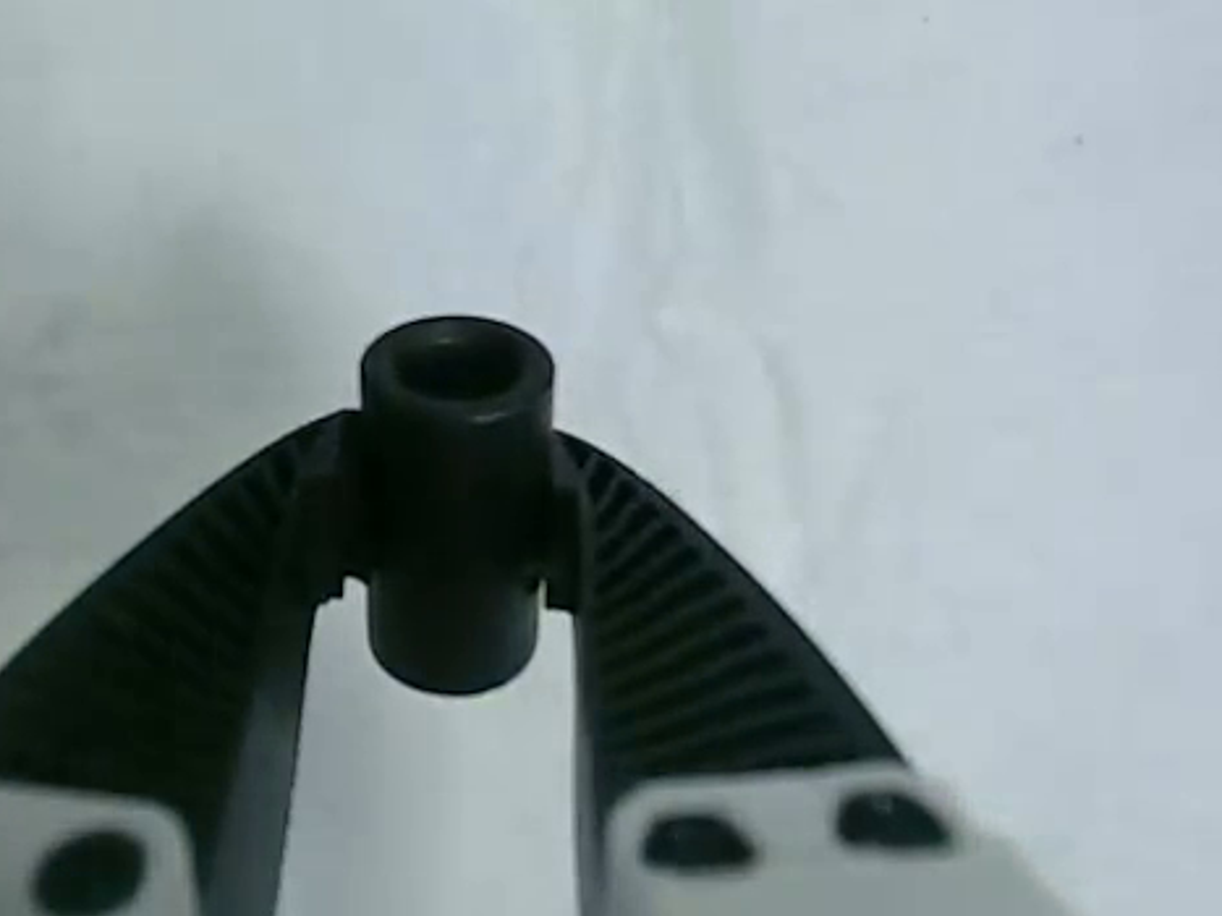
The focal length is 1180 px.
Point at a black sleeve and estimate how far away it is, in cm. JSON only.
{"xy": [456, 422], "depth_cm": 12.0}
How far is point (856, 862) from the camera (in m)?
0.07
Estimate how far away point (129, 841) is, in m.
0.07
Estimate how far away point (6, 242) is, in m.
0.18
